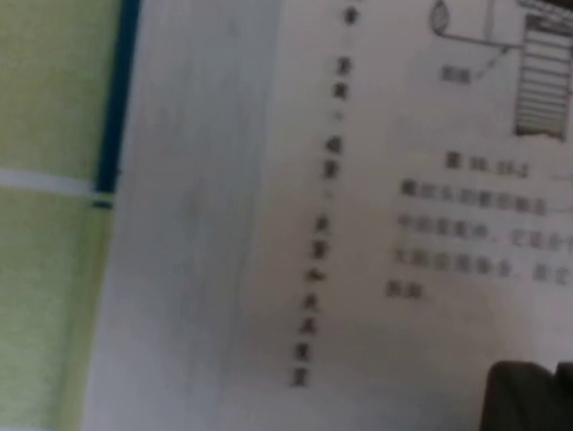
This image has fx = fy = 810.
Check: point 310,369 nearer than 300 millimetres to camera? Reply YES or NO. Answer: YES
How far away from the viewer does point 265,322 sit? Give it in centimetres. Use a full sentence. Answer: Looking through the camera, point 265,322 is about 11.3 centimetres away.
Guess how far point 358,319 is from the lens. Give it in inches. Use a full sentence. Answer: From where the picture was taken, point 358,319 is about 4.6 inches away.
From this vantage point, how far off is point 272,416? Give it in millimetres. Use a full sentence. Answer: The z-distance from the camera to point 272,416 is 112 millimetres.
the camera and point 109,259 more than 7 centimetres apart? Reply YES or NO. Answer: YES
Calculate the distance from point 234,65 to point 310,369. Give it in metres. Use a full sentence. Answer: A straight line from point 234,65 to point 310,369 would be 0.046 metres long.
